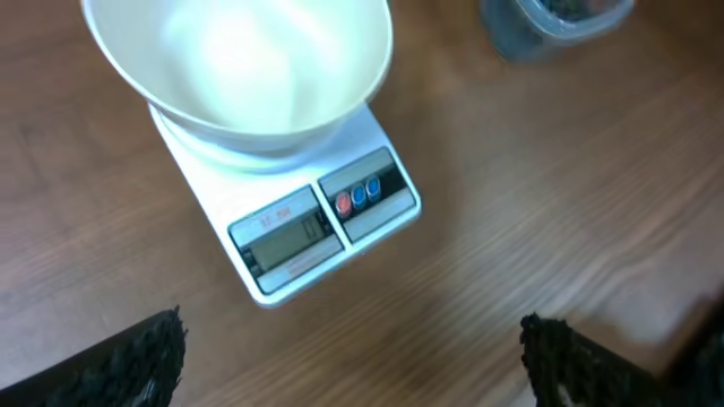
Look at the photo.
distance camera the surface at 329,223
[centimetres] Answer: Around 27 cm.
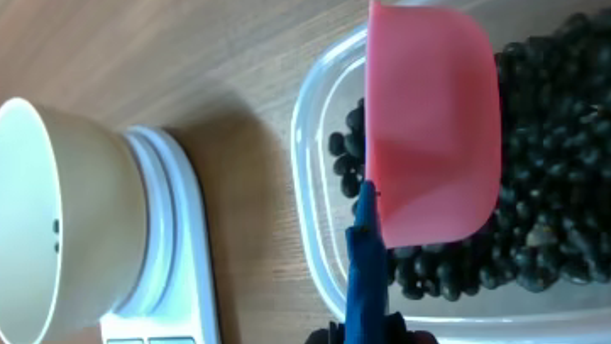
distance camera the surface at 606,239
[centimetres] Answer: Around 17 cm.
